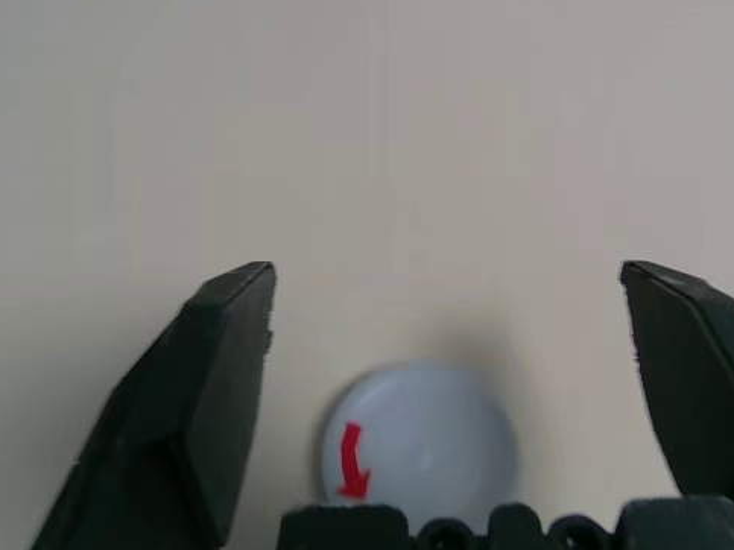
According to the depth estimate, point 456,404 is 16.2 centimeters from the camera.
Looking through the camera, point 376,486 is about 15.7 centimeters away.
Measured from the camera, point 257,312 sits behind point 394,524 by 4.7 centimeters.
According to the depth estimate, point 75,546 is 6.5 centimeters from the camera.
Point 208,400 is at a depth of 8.5 centimeters.
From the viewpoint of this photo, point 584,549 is 6.2 centimeters away.
